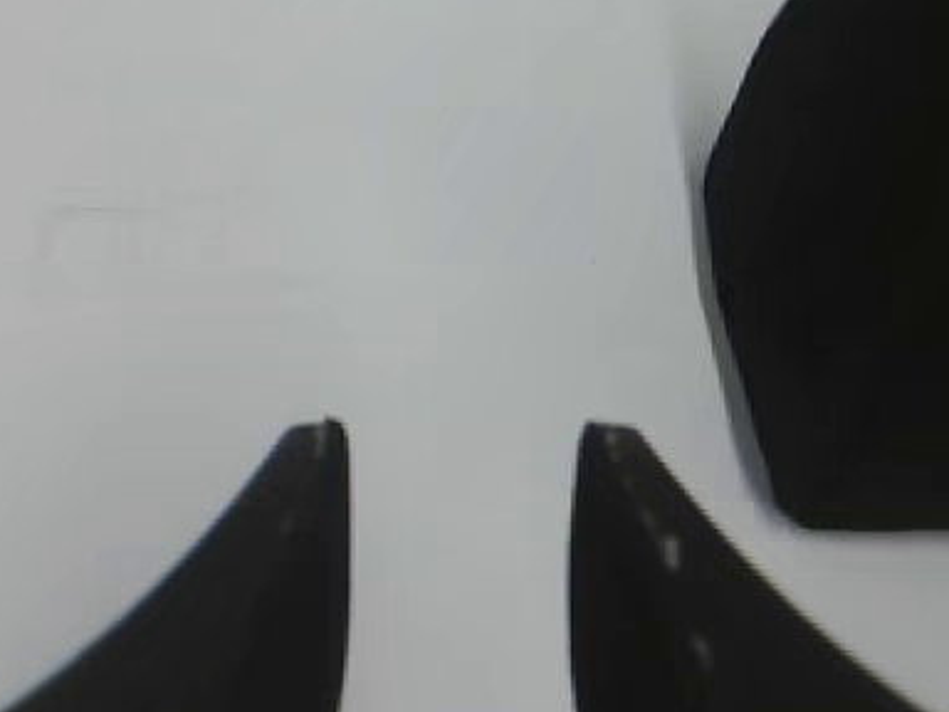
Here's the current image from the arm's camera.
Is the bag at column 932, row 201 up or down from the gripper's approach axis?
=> down
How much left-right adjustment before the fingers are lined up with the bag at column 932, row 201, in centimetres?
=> right 13.0 centimetres
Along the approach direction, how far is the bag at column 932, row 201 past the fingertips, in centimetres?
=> around 20.7 centimetres
